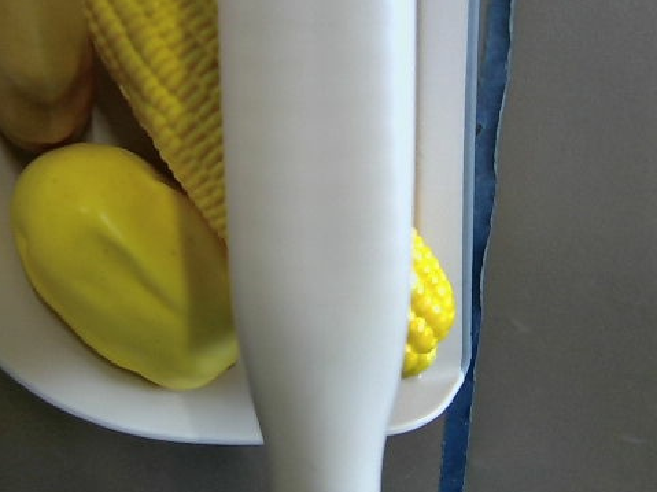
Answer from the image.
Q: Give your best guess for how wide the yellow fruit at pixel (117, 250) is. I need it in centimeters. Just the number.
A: 6
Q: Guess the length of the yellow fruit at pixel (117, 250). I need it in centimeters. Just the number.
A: 9
